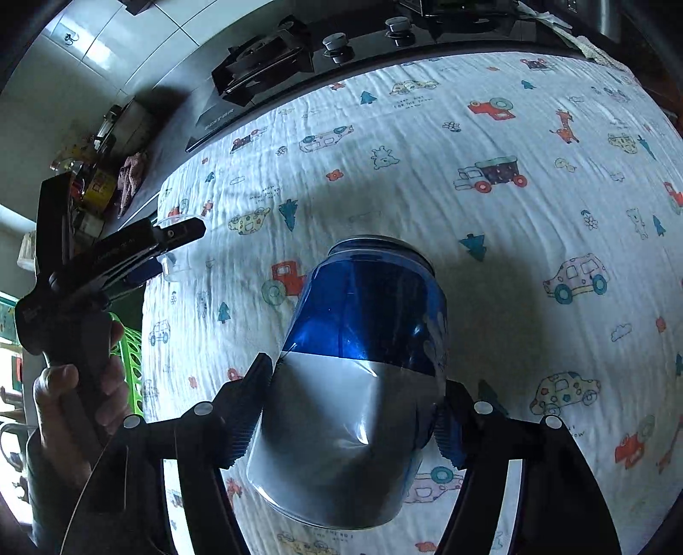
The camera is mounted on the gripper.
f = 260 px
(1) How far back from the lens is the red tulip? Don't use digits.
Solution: No red tulip in view
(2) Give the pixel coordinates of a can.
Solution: (358, 384)
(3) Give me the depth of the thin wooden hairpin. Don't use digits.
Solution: Not in view
